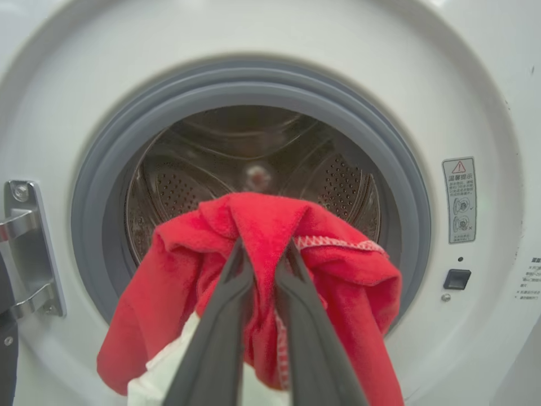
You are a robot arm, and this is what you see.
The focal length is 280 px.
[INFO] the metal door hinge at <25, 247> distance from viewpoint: 8.9 in
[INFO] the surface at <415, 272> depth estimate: 10.2 in
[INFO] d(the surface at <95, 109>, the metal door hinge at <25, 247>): 5.5 in
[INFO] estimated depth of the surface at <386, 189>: 9.6 in
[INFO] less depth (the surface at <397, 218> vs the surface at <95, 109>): the surface at <95, 109>
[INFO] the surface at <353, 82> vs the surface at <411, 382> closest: the surface at <353, 82>
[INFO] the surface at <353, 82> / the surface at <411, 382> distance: 12.6 in
